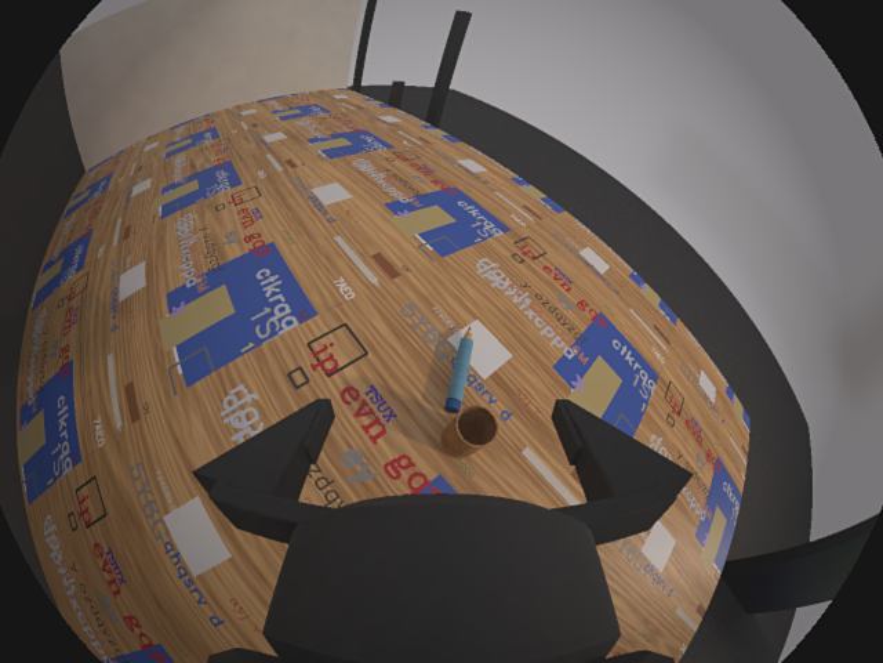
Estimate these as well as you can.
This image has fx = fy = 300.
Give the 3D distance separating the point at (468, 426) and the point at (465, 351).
3 in
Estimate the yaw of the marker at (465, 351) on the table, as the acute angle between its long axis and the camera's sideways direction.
77 degrees
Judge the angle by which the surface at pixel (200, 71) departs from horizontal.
90 degrees
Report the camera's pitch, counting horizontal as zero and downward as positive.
53 degrees
